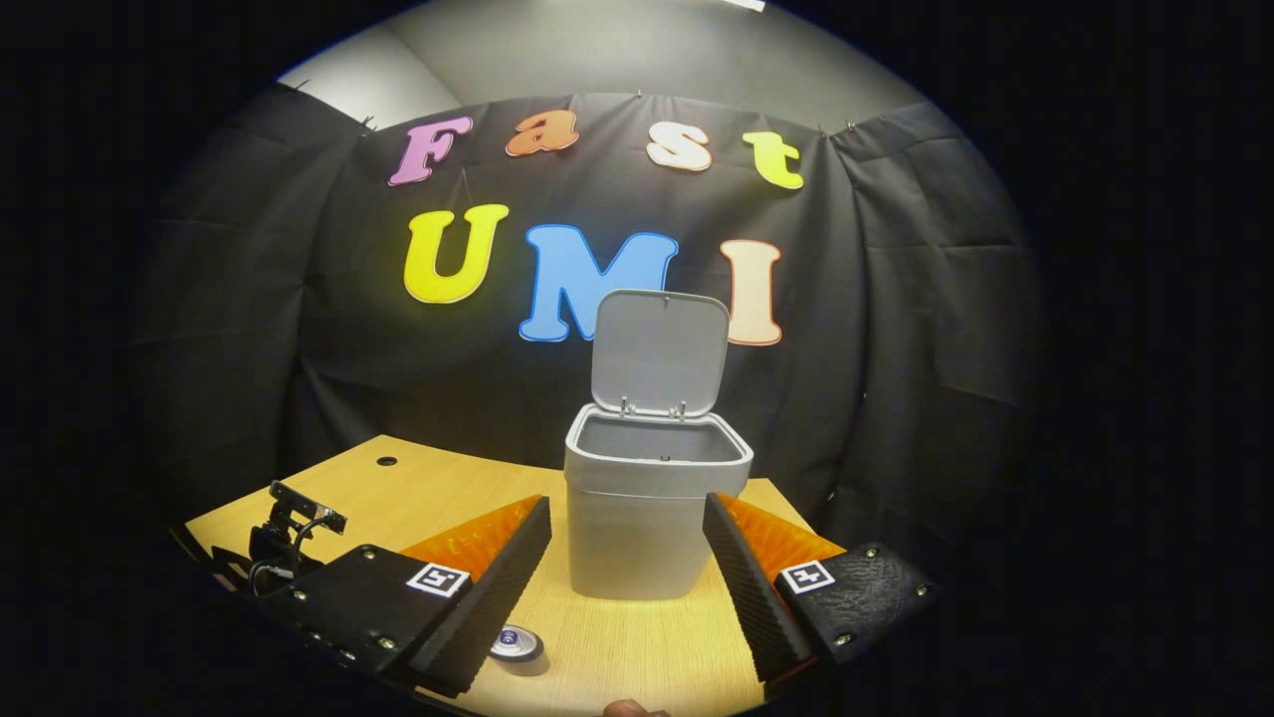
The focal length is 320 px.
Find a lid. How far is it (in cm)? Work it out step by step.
Pixel: (661, 337)
Edges: (593, 348), (724, 358)
Span in pixels = √((724 − 593)² + (358 − 348)²) = 131 px
Real span ≈ 19.8 cm
Depth = focal length × real span / span in pixels = 320 × 19.8 / 131 = 48.4 cm
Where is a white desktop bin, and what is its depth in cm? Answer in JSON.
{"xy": [657, 451], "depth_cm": 49.0}
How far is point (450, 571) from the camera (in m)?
0.06
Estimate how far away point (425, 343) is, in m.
0.68
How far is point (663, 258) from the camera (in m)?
0.70
